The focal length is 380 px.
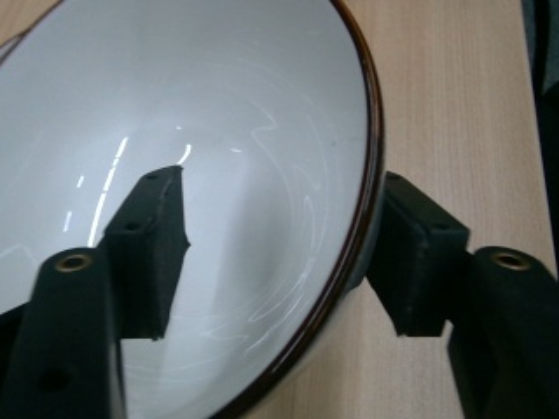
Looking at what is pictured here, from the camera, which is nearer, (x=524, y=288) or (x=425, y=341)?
(x=524, y=288)

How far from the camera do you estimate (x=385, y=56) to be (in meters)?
0.233

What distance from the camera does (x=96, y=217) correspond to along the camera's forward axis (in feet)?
0.535

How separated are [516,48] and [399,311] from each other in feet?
0.704

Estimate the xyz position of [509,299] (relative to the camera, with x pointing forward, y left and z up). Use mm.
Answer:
(65, -37, -15)

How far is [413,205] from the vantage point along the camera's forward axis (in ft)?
0.284

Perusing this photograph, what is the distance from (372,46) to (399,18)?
2.7cm

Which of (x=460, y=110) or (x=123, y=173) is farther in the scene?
(x=460, y=110)

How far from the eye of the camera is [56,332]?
5.5cm

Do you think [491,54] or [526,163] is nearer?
[526,163]

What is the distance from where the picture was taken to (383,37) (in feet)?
0.780

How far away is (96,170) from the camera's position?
16.5 cm

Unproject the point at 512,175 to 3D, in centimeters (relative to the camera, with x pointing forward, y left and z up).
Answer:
(20.4, -11.9, 1.7)

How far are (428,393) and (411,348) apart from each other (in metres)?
0.020

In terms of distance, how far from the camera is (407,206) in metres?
0.086

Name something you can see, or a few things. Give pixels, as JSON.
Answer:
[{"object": "bowl", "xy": [243, 131]}]

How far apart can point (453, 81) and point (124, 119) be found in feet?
0.595

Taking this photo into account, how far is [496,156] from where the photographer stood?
208 millimetres
